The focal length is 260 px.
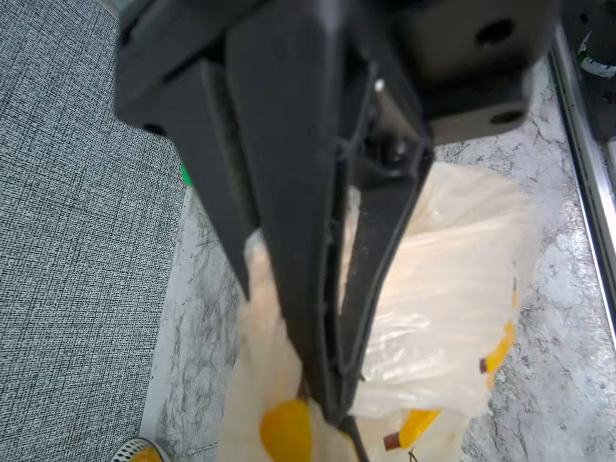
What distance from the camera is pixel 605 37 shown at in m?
0.242

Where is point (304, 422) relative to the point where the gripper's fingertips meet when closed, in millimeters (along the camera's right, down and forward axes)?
(-6, -8, -31)

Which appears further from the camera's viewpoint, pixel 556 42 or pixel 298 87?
pixel 556 42

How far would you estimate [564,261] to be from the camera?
0.854ft

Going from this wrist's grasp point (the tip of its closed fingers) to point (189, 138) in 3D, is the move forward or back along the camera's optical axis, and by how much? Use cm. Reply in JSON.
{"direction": "back", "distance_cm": 3.2}

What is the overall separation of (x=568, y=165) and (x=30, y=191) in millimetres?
772

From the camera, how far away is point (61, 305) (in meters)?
0.467

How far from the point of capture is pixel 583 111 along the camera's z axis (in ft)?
0.928

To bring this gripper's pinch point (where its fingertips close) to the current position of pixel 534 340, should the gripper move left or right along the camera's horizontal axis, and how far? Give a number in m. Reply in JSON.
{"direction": "right", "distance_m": 0.233}

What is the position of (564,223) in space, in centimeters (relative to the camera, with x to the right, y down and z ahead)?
(28.1, -0.7, 26.9)

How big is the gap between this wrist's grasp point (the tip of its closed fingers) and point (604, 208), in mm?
348

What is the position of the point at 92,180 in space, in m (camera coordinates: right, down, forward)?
(-0.417, -0.092, 0.524)

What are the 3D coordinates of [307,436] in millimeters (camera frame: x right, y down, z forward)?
(0, 47, 62)

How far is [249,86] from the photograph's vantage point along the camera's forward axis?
51 mm

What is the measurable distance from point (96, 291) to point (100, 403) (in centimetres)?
19.5

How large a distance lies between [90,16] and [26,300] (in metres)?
0.519

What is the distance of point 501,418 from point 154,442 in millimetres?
517

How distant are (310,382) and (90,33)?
76.6 cm

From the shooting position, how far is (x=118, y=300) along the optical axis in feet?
1.757

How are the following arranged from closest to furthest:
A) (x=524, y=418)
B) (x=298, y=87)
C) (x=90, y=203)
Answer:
(x=298, y=87) → (x=524, y=418) → (x=90, y=203)

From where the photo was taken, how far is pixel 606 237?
0.246 metres

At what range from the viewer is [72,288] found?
0.480 metres

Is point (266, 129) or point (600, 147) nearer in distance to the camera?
point (266, 129)

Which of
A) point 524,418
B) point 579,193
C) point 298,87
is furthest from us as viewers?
point 579,193

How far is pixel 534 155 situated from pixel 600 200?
78mm

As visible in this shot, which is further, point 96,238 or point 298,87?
point 96,238

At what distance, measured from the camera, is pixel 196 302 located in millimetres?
505
